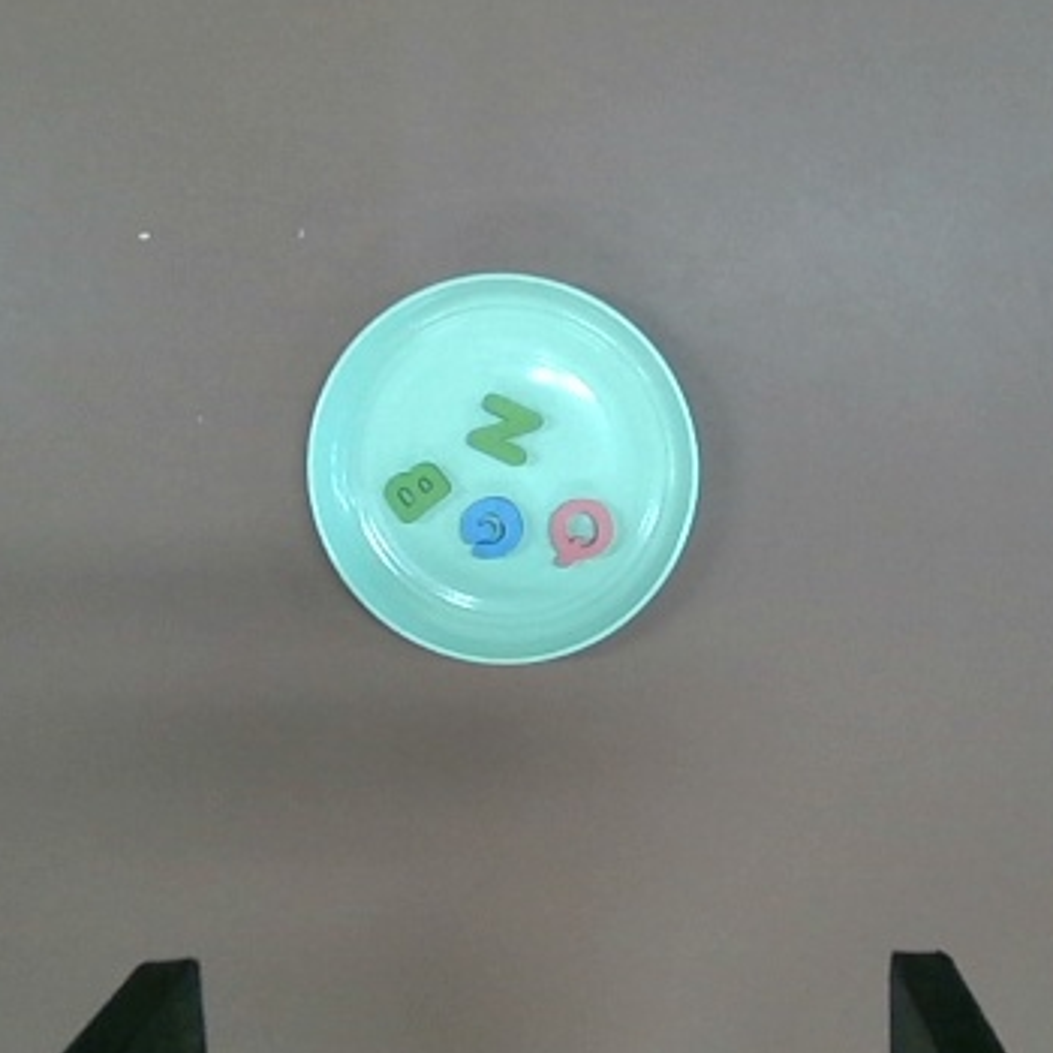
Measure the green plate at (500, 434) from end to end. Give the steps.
Real span ≈ 19.8 cm
Opposite edges: (502, 275), (502, 663)
Span in pixels = 663 - 275 = 388 px
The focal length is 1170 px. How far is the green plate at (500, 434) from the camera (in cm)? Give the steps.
Distance from the camera = focal length × real span / span in pixels = 1170 × 19.8 / 388 = 59.7 cm
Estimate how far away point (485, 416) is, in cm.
60.8
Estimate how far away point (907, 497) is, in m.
0.615
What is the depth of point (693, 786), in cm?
63.9
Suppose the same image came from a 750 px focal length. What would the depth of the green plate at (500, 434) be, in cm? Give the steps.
Distance from the camera = focal length × real span / span in pixels = 750 × 19.8 / 388 = 38.3 cm
